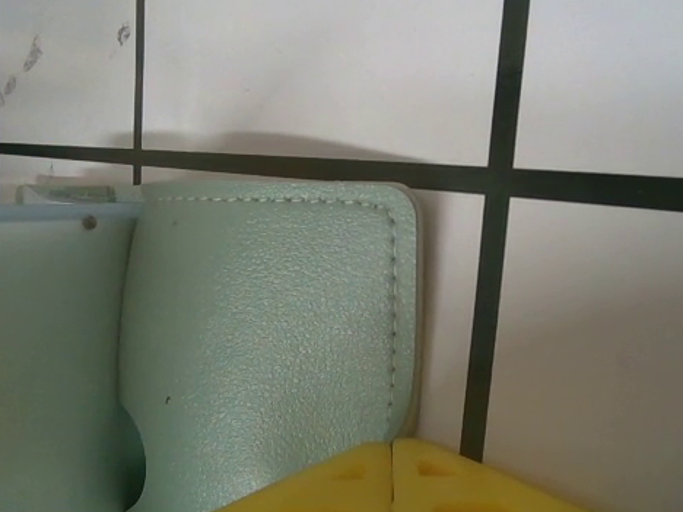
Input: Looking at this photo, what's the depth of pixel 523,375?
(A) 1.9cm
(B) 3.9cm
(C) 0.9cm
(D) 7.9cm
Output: D
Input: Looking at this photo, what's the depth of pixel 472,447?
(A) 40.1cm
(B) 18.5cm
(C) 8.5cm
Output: C
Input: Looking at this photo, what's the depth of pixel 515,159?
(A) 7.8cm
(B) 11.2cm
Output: A
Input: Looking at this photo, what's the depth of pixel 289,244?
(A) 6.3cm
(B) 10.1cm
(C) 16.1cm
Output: B
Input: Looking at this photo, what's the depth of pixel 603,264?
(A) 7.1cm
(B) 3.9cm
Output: A
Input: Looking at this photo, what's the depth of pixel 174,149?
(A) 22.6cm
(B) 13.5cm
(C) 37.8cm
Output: B
